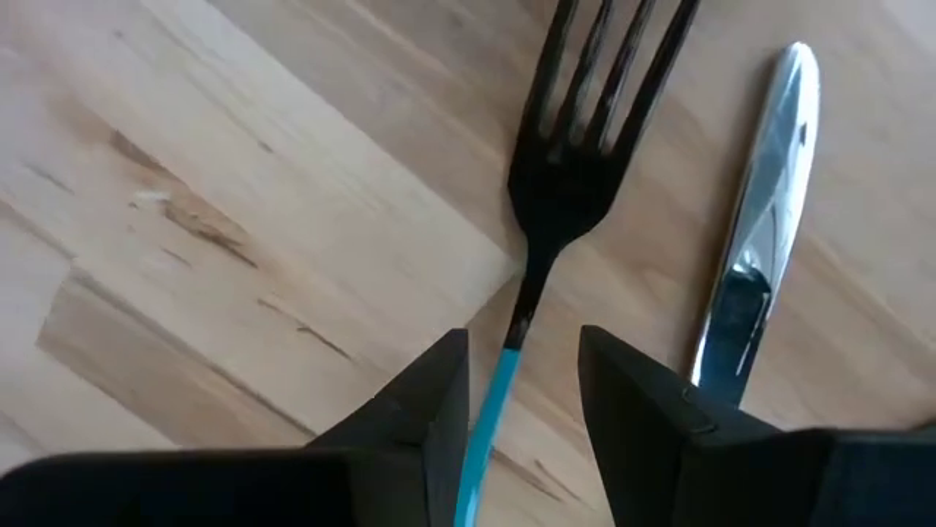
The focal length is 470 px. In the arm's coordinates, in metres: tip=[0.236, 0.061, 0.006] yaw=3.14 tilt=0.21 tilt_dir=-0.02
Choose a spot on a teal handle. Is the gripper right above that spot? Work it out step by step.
Teal handle: pixel (508, 363)
Where the gripper would land: (526, 314)
Gap right in the picture ≈ -0.005 m
Gap up in the picture ≈ -0.015 m
Picture right, in the arm's axes = (cos(yaw), sin(yaw)) = (cos(3.14), sin(3.14)) = (-1.000, 0.002)
Picture up, in the arm's axes = (-sin(yaw), cos(yaw)) = (-0.002, -1.000)
Move = gap right × picture right + gap up × picture up = -0.005 × (-1.000, 0.002) + (-0.015) × (-0.002, -1.000) = (0.005, 0.015) m
Goal = tip + move = (0.236, 0.061) + (0.005, 0.015) = (0.241, 0.076) m
Distance to move = √(0.005² + 0.015²) = 0.016 m
Lined up (within 0.02 m)? 0.016 < 0.02, so yes
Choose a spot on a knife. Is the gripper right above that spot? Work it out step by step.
Knife: pixel (771, 196)
Where the gripper would land: (526, 314)
Gap right in the picture ≈ 0.053 m
Gap up in the picture ≈ 0.034 m
Picture right, in the arm's axes = (cos(yaw), sin(yaw)) = (cos(3.14), sin(3.14)) = (-1.000, 0.002)
Picture up, in the arm's axes = (-sin(yaw), cos(yaw)) = (-0.002, -1.000)
Move = gap right × picture right + gap up × picture up = 0.053 × (-1.000, 0.002) + 0.034 × (-0.002, -1.000) = (-0.053, -0.034) m
Goal = tip + move = (0.236, 0.061) + (-0.053, -0.034) = (0.183, 0.027) m
Distance to move = √((-0.053)² + (-0.034)²) = 0.063 m
Lined up (within 0.02 m)? 0.063 ≥ 0.02, so no
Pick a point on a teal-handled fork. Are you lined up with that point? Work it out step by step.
Teal-handled fork: pixel (566, 169)
Where the gripper would land: (526, 314)
Gap right in the picture ≈ 0.007 m
Gap up in the picture ≈ 0.038 m
Picture right, in the arm's axes = (cos(yaw), sin(yaw)) = (cos(3.14), sin(3.14)) = (-1.000, 0.002)
Picture up, in the arm's axes = (-sin(yaw), cos(yaw)) = (-0.002, -1.000)
Move = gap right × picture right + gap up × picture up = 0.007 × (-1.000, 0.002) + 0.038 × (-0.002, -1.000) = (-0.007, -0.038) m
Goal = tip + move = (0.236, 0.061) + (-0.007, -0.038) = (0.229, 0.023) m
Distance to move = √((-0.007)² + (-0.038)²) = 0.039 m
Lined up (within 0.02 m)? 0.039 ≥ 0.02, so no
